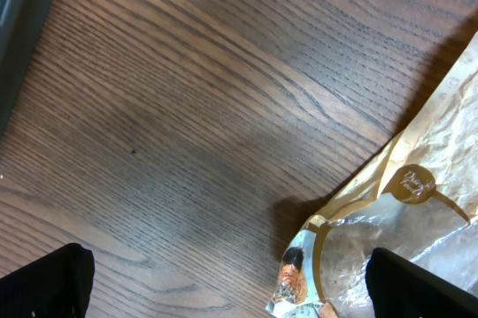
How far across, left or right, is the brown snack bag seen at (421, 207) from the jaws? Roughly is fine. 4 inches right
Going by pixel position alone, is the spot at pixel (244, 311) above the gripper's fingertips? no
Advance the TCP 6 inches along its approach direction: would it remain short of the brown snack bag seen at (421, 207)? no
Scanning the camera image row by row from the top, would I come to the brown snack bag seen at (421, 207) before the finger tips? yes
